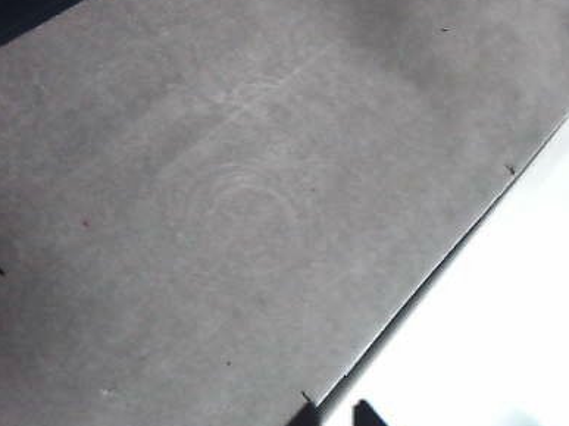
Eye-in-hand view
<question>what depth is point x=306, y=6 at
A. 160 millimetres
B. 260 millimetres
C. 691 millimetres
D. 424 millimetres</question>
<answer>D. 424 millimetres</answer>
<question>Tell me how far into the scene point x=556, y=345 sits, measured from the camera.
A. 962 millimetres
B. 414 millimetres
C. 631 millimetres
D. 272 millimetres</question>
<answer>B. 414 millimetres</answer>
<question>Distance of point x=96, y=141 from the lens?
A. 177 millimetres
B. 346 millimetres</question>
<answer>B. 346 millimetres</answer>
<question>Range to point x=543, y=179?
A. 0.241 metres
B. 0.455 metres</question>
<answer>B. 0.455 metres</answer>
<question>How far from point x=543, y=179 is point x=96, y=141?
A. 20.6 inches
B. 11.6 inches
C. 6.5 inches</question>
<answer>B. 11.6 inches</answer>
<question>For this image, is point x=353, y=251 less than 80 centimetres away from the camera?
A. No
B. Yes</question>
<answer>B. Yes</answer>
